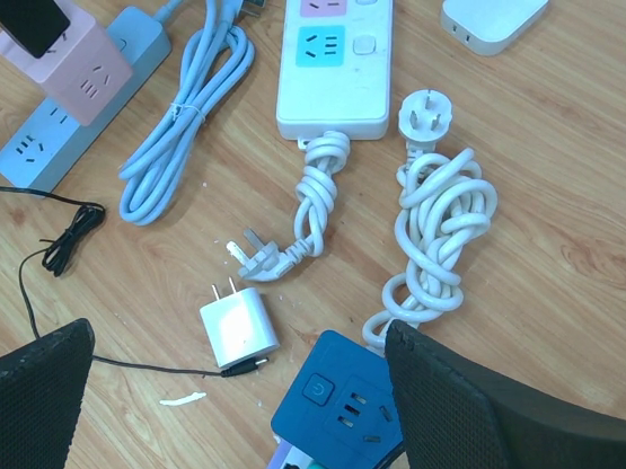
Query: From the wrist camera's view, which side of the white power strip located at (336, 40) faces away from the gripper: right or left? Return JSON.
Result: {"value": "right"}
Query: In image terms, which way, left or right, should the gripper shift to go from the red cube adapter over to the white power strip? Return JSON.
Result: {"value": "right"}
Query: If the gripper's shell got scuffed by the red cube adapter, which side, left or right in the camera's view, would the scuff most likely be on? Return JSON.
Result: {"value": "left"}
